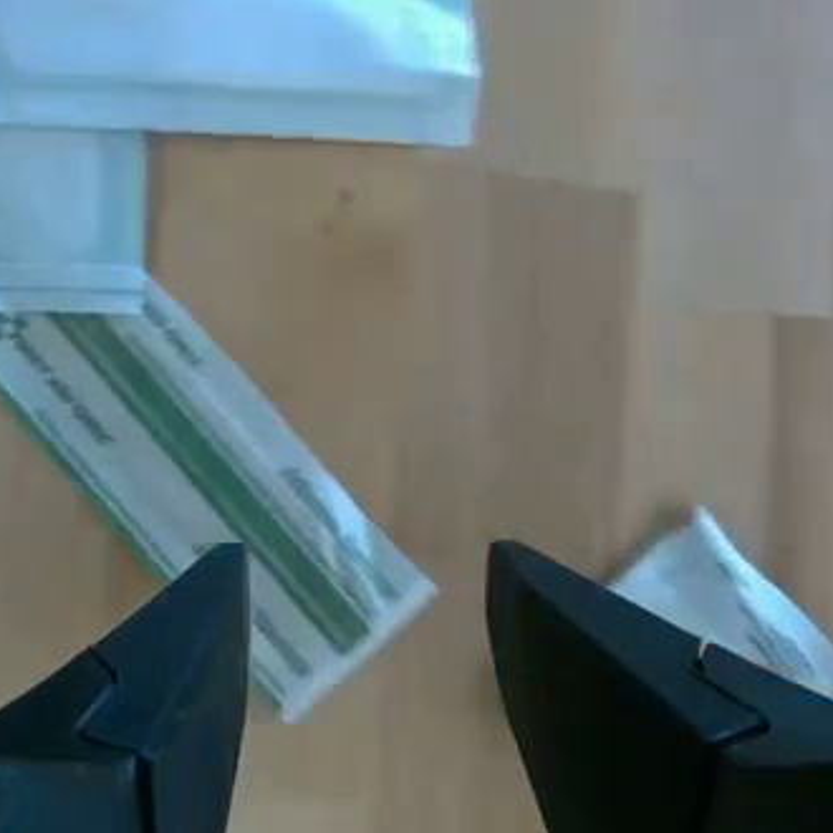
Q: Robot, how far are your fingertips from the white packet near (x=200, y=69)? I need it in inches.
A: 3.6 inches
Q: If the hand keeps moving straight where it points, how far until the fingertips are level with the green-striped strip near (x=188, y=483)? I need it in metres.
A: 0.033 metres
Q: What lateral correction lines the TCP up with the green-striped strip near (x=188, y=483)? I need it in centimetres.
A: left 3.1 centimetres
